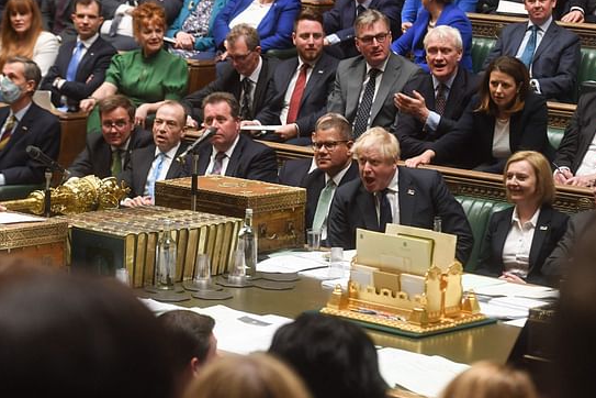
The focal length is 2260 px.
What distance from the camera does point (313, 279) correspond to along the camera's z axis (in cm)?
879

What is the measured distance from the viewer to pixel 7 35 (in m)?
16.3

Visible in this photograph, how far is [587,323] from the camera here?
3.62 feet

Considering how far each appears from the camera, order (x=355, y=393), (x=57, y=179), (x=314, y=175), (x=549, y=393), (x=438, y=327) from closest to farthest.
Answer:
1. (x=549, y=393)
2. (x=355, y=393)
3. (x=438, y=327)
4. (x=314, y=175)
5. (x=57, y=179)

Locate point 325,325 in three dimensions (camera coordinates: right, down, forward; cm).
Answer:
(6, 27, 487)

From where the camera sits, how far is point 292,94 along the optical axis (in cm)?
1449

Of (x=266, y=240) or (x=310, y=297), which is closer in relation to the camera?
(x=310, y=297)

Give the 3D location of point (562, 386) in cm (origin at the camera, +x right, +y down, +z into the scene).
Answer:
(13, 10, 115)

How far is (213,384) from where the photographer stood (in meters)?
3.30

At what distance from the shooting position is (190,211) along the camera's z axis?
31.6 ft

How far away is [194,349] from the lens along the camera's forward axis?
5.57 meters

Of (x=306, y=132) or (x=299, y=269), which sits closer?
(x=299, y=269)

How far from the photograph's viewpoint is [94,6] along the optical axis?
53.3 feet

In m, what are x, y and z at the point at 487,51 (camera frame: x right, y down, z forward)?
(1.27, -0.99, 15.26)

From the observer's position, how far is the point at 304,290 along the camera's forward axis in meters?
8.45

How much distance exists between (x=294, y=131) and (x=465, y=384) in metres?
9.71

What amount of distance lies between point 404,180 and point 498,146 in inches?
87.9

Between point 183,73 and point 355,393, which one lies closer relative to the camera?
point 355,393

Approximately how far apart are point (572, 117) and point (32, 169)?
322 cm

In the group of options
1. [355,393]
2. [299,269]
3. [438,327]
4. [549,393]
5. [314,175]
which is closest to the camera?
[549,393]

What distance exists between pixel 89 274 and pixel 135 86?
551 inches

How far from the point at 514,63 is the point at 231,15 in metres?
5.06

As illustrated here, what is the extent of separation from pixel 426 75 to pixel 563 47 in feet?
3.94
